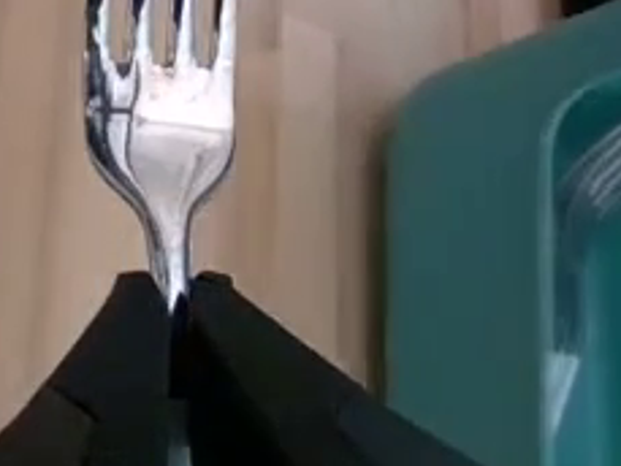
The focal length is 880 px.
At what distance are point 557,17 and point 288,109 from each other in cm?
16.4

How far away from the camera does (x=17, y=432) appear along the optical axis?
2.56 inches

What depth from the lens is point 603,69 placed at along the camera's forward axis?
0.671ft

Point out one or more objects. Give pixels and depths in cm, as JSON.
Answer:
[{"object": "four-tined silver fork", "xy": [172, 150], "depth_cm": 11.3}, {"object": "teal bin", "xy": [462, 264], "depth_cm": 22.1}]

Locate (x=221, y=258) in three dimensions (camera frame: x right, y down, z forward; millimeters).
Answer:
(-21, 6, 207)

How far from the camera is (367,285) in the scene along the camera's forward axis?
24.7 cm

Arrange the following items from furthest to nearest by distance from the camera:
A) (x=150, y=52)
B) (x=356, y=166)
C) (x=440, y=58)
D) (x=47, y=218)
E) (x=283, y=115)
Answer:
(x=440, y=58) → (x=356, y=166) → (x=283, y=115) → (x=47, y=218) → (x=150, y=52)

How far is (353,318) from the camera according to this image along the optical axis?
0.793ft

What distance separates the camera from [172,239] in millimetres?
110

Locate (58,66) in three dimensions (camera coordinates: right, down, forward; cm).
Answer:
(-5.2, -3.5, 17.6)

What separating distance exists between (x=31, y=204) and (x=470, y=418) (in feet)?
0.363

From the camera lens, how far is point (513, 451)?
0.205 m

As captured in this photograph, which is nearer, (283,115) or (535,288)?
(535,288)

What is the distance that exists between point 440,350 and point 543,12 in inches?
6.79

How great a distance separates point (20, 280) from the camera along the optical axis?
165 millimetres

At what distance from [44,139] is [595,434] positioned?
222 mm

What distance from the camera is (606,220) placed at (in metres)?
0.328

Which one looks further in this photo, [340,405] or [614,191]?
[614,191]
